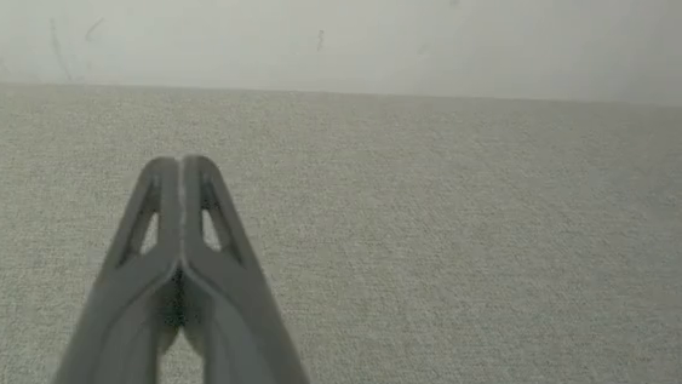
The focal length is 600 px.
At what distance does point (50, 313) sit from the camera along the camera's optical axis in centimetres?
24.1

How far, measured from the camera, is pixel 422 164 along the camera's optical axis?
38.3 centimetres

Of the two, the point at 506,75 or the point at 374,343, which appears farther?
the point at 506,75

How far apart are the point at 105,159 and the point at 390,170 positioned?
0.169m

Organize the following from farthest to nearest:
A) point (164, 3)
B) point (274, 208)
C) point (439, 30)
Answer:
point (439, 30) > point (164, 3) > point (274, 208)

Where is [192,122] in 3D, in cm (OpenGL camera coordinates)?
(-9.7, 4.4, -38.4)

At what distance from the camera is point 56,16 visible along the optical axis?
51.6 cm

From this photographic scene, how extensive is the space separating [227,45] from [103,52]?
125 mm

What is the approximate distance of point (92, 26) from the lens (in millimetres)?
532

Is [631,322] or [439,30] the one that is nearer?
[631,322]

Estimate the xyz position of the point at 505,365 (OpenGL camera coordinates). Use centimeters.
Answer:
(6.3, -6.7, -27.2)

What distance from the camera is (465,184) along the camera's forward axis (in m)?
0.373

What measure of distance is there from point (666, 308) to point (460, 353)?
0.110 m

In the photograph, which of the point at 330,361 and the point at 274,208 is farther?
the point at 274,208

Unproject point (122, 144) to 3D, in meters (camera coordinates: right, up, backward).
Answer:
(-0.133, 0.027, -0.352)

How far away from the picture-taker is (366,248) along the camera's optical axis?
0.310 m

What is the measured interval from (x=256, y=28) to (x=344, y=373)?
403 mm

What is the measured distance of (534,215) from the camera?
35.8 centimetres

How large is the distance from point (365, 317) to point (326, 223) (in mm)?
61

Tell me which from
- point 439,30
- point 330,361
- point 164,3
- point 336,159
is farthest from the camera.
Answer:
point 439,30

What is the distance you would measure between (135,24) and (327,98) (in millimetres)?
229

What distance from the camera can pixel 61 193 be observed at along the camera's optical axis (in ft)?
1.000

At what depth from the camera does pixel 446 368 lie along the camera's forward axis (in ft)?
0.869
